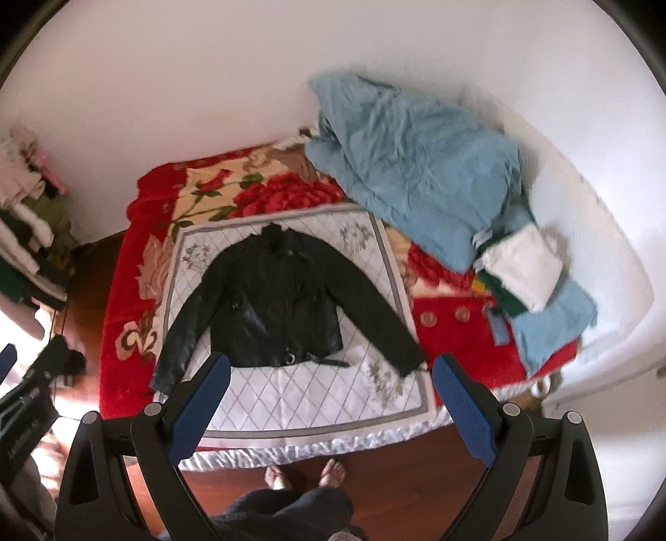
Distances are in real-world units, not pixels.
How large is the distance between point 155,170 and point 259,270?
1066mm

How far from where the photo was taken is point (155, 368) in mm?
712

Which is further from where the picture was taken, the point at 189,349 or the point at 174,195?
the point at 174,195

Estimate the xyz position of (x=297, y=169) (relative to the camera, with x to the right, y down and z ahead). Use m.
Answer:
(-0.188, -0.573, 1.215)

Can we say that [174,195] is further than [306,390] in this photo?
Yes

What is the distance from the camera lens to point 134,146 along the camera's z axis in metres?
1.011

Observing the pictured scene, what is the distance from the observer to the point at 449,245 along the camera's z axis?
97.0 centimetres

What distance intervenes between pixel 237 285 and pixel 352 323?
1.451 ft

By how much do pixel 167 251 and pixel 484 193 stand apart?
137.6cm

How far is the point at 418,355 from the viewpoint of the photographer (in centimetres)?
80.0

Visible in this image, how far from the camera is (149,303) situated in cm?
83.6

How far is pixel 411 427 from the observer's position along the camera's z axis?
696 mm

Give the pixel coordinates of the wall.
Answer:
(187,83)

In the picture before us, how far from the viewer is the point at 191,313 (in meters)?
0.821

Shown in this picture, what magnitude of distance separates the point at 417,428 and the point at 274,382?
19.15 inches

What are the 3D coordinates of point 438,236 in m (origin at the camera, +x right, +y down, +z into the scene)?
(0.422, -0.183, 0.975)

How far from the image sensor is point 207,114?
104.4 cm
